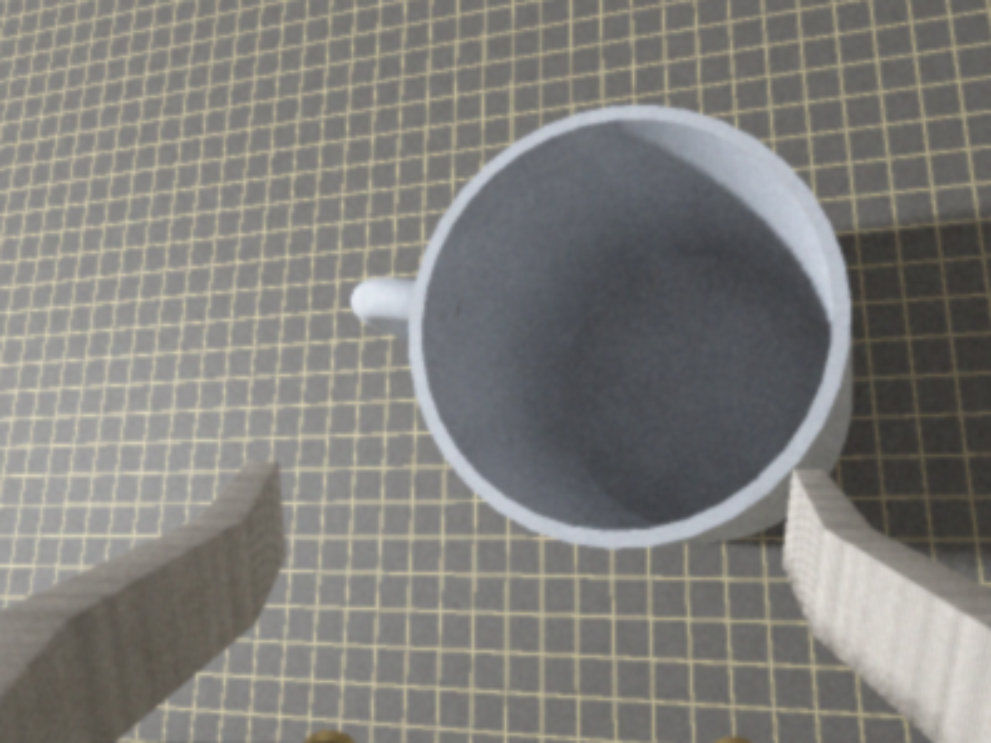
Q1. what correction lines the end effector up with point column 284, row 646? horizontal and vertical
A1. Left 3.3 in / down 5.1 in

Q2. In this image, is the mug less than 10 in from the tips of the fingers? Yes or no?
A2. Yes

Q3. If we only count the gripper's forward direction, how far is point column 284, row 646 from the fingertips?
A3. 5.0 in

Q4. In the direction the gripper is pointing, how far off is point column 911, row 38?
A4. 6.8 in

